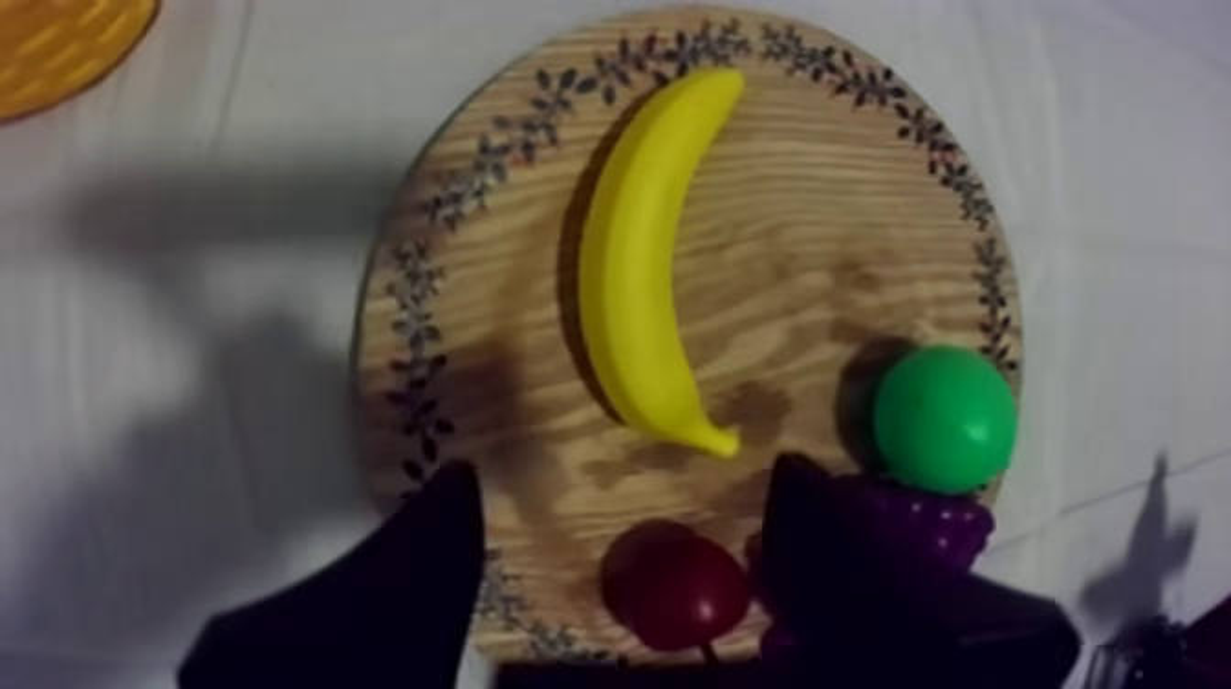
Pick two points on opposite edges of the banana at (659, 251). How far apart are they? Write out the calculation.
Real span ≈ 13.6 cm
Edges: (657, 437), (662, 91)
Span in pixels = √((662 - 657)² + (437 - 91)²) = 346 px
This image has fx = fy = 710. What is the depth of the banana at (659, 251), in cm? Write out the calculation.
Depth = focal length × real span / span in pixels = 710 × 13.6 / 346 = 27.9 cm
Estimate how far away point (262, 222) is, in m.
0.25
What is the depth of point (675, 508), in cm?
30.7
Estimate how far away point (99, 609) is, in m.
0.23
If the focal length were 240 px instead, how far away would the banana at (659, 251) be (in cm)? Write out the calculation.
Depth = focal length × real span / span in pixels = 240 × 13.6 / 346 = 9.4 cm
